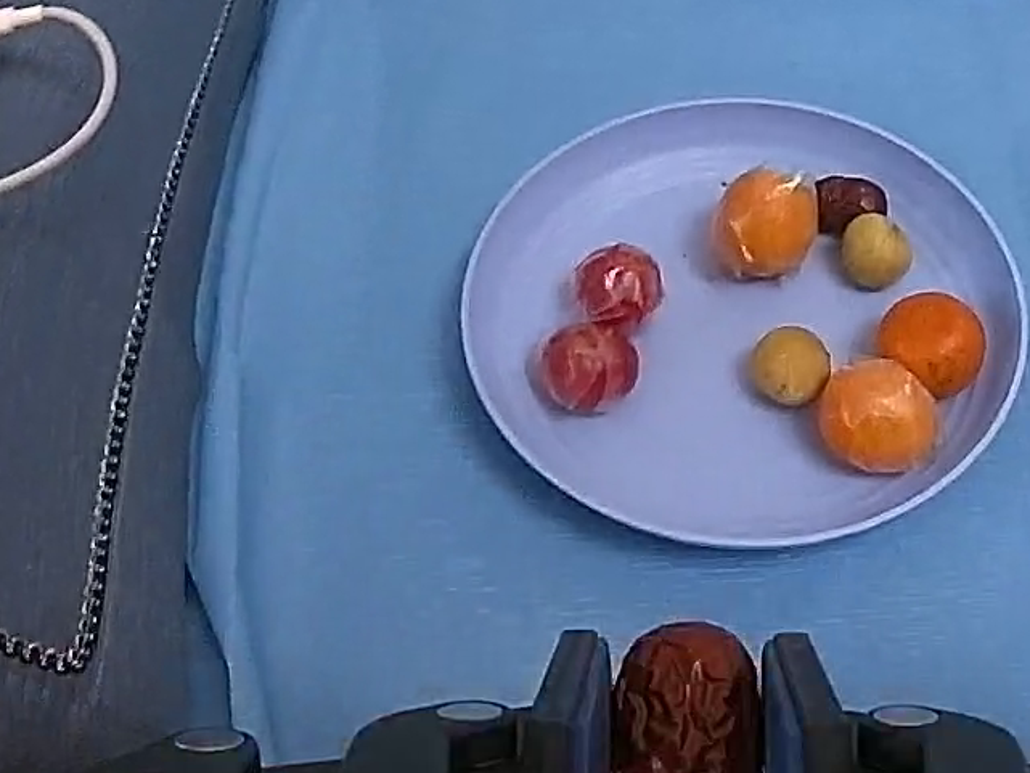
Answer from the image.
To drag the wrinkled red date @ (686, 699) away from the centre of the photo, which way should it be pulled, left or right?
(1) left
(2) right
2
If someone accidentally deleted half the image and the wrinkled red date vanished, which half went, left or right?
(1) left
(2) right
2
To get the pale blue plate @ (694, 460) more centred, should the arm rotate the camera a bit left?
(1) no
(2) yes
1
